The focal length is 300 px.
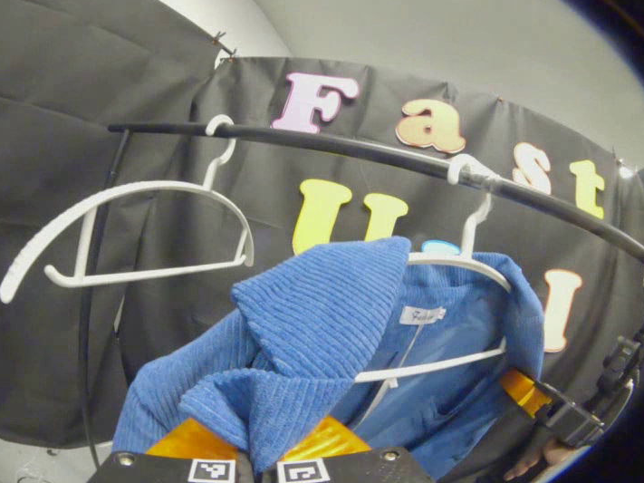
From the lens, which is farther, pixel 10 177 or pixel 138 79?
pixel 138 79

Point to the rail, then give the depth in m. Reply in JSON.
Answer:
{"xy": [365, 148], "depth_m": 0.253}

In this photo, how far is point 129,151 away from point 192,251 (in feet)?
1.52

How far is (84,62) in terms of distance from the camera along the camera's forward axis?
0.53 meters

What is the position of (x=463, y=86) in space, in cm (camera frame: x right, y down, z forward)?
(59.7, -65.9, 87.7)

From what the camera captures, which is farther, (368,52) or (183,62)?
(368,52)

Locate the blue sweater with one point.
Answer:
(311,336)

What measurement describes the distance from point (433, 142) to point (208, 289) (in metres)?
0.92

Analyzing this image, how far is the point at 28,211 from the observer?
489mm

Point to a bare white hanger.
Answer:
[127,229]

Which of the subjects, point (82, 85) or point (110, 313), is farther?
point (110, 313)

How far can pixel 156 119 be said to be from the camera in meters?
0.86

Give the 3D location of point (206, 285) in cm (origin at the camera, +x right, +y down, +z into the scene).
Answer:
(-35.3, 15.8, 83.0)

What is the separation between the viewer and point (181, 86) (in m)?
0.94

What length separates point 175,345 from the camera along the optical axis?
2.745ft

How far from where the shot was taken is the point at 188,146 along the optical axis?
935 mm

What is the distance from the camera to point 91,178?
675mm

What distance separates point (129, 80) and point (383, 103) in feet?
3.09

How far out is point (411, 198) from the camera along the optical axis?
2.761 ft

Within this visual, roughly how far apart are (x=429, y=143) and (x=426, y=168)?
756 mm
